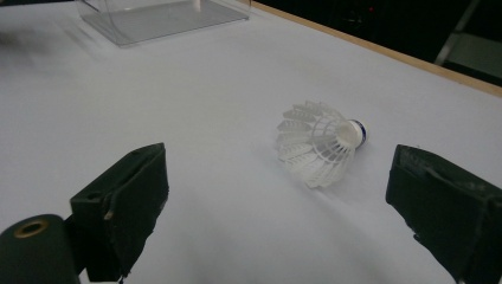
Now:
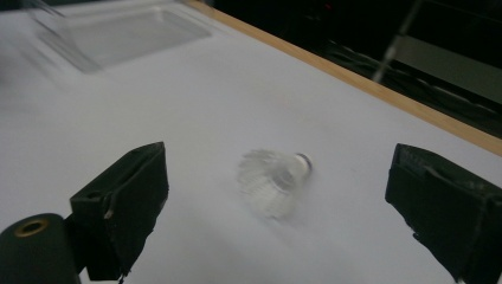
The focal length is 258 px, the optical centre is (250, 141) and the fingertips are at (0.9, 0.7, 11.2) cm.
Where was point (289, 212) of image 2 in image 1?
[338, 183]
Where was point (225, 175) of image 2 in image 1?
[262, 143]
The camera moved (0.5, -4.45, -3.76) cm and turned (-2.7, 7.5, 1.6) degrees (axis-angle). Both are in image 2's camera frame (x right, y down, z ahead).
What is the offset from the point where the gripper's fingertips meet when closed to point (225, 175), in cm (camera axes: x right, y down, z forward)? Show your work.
In image 1: (262, 143)
Lens distortion: small
With the camera's turn undone = (262, 143) rotated by (2.7, -7.5, -1.6) degrees = (228, 131)
Shift in y = 131 − 175 = -44 px
Pixels from centre = 131 − 141 = -10 px
Depth = (focal length × move down − pixels from centre × move ahead) ÷ shift = (258 × (-4.45) − (-10) × (-3.76)) ÷ (-44) = (-1148.1 − 37.6) ÷ (-44) = -1185.7 ÷ (-44) = 26.9 cm
Right of the camera = (x − centre x) × depth ÷ focal length = (225 − 250) × 26.9 ÷ 258 = -2.6 cm
Down from the camera = (y − centre y) × depth ÷ focal length = (175 − 141) × 26.9 ÷ 258 = 3.5 cm
Offset = (right, down, depth) − fingertips = (-2.6, 3.5, 26.9) − (0.9, 0.7, 11.2) = (-3.5, 2.8, 15.7) cm
If I closed now, would that point be between the fingertips? no
